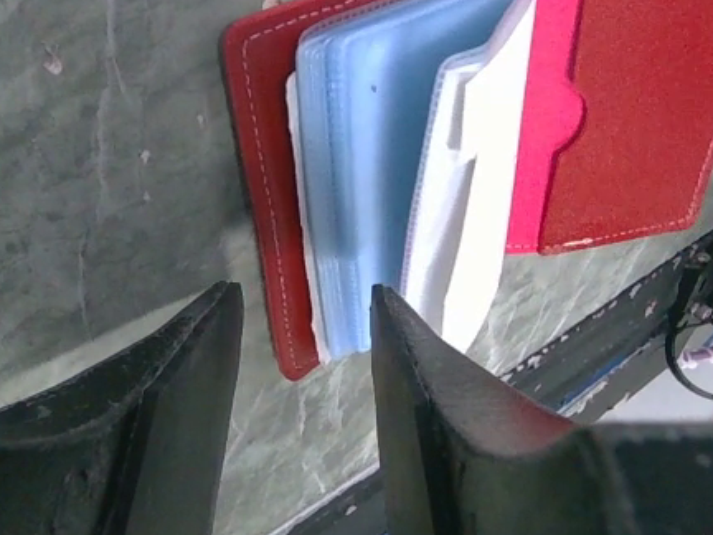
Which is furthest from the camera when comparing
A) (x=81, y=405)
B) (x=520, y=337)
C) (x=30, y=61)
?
(x=520, y=337)

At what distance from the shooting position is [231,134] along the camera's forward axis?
5.35 inches

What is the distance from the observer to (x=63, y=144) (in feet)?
0.374

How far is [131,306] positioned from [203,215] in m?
0.026

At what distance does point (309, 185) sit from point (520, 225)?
0.090m

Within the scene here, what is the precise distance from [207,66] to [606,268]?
24.0 centimetres

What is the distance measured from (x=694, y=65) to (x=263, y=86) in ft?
0.404

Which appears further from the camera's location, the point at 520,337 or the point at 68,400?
the point at 520,337

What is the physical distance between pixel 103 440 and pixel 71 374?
8.7cm

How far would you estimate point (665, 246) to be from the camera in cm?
34.8

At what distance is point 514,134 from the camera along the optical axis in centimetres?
14.8

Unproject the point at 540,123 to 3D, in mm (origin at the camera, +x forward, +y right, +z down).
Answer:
(182, 52, -41)

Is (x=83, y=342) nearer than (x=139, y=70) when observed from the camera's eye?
No

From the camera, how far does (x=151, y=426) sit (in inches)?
3.15

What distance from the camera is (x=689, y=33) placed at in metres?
0.171

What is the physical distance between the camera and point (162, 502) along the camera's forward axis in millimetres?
86

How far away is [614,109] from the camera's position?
7.13 inches

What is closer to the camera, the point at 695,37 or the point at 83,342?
the point at 83,342

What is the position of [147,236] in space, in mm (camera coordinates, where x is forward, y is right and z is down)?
(136, -45, -7)

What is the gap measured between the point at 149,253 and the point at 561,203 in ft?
0.414

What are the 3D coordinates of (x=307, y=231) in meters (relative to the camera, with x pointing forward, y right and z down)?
(0.154, -0.012, -0.009)

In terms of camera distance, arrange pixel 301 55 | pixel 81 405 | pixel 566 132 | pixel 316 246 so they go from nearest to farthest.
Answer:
pixel 81 405 < pixel 301 55 < pixel 316 246 < pixel 566 132

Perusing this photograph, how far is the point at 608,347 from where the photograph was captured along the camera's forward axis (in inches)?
14.40
